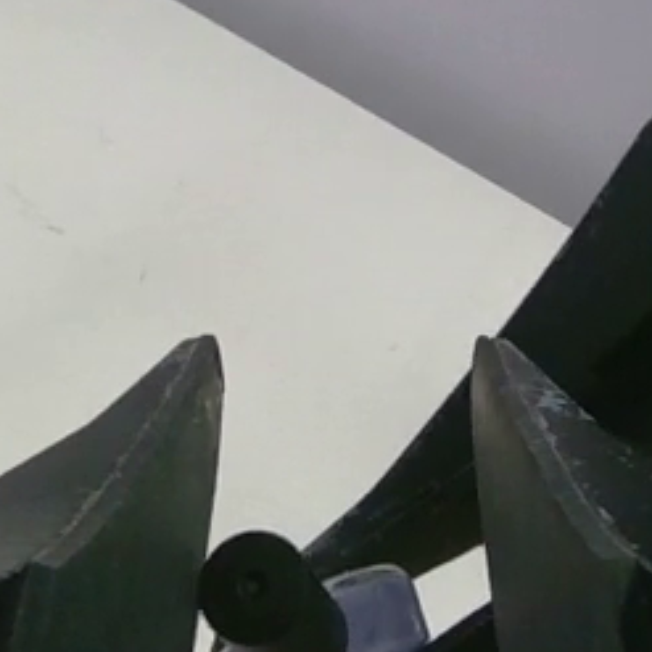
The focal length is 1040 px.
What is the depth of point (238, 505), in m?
0.594
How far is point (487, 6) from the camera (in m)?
0.837
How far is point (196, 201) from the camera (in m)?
0.747
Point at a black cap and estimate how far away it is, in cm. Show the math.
Position in the image: (265, 600)
Endpoints: (234, 648), (315, 575)
Size in the image = sqrt((315 - 234)^2 + (648 - 575)^2) = 109 px
True size ≈ 1.4 cm
Distance from the camera = focal length * true size / size in the image = 1040 * 1.4 / 109 = 13.4 cm
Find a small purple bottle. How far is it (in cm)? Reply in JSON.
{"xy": [307, 640], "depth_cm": 14.0}
